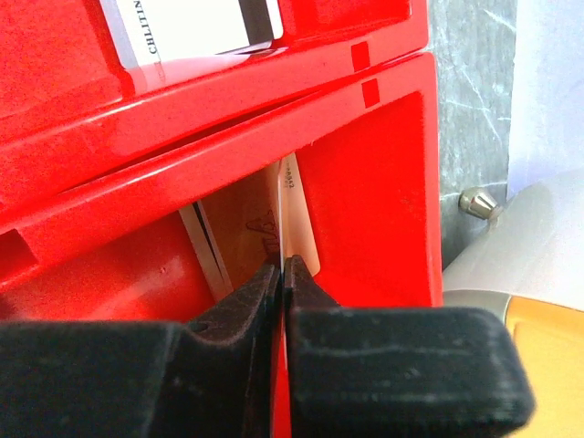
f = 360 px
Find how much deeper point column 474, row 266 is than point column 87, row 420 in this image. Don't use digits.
one hundred eighty-six millimetres
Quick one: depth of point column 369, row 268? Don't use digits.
one hundred seventy-three millimetres
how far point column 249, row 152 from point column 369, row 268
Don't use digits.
one hundred thirteen millimetres
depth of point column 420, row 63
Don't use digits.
one hundred eleven millimetres
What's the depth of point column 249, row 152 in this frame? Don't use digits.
seventy-seven millimetres
